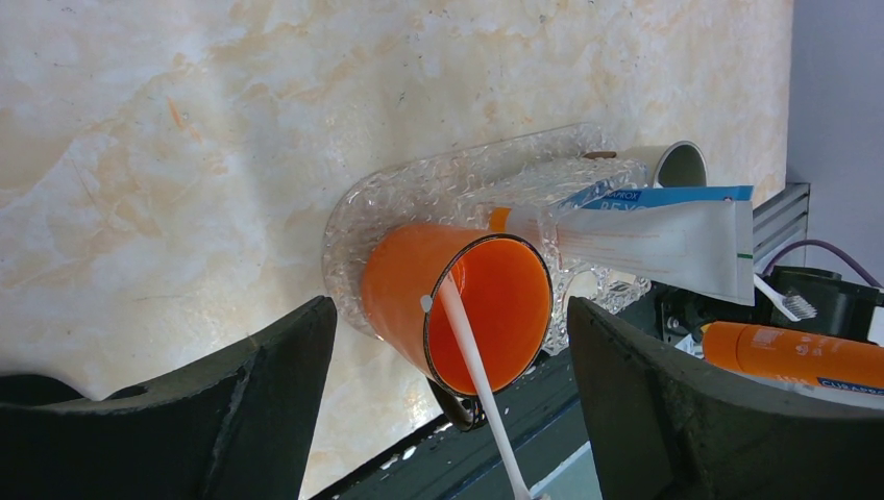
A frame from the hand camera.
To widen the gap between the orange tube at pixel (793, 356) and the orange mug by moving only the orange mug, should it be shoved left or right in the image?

left

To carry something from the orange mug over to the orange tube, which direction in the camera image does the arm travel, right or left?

right

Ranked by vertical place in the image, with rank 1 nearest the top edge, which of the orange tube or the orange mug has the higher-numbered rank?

the orange tube

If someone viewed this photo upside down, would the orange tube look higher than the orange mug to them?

yes

